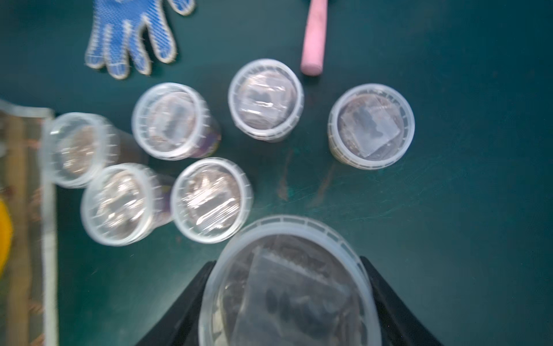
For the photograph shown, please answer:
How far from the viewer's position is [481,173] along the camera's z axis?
8.22 inches

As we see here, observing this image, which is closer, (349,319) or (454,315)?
(349,319)

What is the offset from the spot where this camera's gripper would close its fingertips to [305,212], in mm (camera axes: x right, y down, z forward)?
(29, -2, 125)

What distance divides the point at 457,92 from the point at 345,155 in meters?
0.173

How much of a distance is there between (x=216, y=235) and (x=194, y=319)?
0.110m

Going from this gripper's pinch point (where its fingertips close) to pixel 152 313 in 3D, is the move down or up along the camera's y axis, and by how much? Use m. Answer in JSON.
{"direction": "down", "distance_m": 0.108}

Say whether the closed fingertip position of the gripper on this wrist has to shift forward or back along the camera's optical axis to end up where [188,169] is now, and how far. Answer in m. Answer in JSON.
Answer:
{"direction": "forward", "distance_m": 0.081}

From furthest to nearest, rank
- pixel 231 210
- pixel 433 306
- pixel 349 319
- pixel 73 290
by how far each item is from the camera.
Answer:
1. pixel 73 290
2. pixel 433 306
3. pixel 231 210
4. pixel 349 319

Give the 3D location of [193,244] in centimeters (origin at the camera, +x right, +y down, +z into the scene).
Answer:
(-9.7, 8.6, 22.8)

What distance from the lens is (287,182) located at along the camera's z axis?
0.225 m

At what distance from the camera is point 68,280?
0.236m

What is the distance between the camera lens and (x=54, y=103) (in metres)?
0.263

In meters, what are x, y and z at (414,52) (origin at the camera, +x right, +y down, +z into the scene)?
(0.165, -0.126, 0.230)

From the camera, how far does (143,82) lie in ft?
0.838

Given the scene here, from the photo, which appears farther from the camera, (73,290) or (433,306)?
(73,290)

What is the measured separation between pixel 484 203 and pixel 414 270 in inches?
3.96

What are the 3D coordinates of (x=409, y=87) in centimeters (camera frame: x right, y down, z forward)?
(15.5, -8.5, 22.5)

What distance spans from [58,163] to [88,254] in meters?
0.116

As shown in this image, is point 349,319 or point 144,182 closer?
point 349,319

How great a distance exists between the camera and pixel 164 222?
206mm

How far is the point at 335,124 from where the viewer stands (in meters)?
0.164

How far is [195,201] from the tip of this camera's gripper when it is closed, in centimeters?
11.4

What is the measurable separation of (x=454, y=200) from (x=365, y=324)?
0.219 metres

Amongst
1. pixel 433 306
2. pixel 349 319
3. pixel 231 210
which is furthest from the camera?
pixel 433 306

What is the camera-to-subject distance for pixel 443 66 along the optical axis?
8.86 inches

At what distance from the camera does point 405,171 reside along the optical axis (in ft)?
0.705

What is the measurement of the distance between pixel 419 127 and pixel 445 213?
9.1 centimetres
